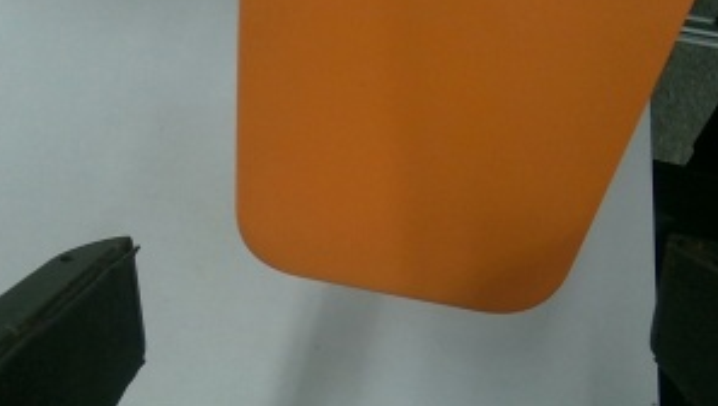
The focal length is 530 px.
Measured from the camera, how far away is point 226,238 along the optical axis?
0.635 ft

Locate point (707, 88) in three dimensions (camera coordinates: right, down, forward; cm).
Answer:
(64.7, -21.3, 100.0)

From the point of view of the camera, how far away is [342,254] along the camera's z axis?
0.390 feet

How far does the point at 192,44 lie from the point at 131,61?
0.028m

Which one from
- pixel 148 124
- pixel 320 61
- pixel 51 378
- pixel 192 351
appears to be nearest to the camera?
pixel 51 378

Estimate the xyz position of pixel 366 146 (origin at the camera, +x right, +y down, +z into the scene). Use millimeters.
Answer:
(1, -11, 106)

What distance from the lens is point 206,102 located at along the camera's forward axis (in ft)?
0.738

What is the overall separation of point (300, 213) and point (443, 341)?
86mm

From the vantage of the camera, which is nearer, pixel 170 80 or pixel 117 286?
pixel 117 286

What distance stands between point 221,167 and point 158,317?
6.4 cm

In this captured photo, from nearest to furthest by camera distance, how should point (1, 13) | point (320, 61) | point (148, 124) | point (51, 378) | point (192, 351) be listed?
point (51, 378)
point (320, 61)
point (192, 351)
point (148, 124)
point (1, 13)

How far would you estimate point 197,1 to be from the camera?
255 millimetres

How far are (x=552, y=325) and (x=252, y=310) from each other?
10.3cm

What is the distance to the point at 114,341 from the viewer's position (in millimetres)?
76

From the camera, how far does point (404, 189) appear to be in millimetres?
109

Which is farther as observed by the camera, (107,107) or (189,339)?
(107,107)

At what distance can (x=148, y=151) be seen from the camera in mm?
212

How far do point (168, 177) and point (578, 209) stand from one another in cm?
15.6

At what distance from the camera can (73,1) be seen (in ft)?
0.832

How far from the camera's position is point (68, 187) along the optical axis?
0.665 feet

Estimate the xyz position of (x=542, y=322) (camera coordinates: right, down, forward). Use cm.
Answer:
(6.3, 4.1, 18.1)

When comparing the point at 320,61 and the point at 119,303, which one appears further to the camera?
the point at 320,61
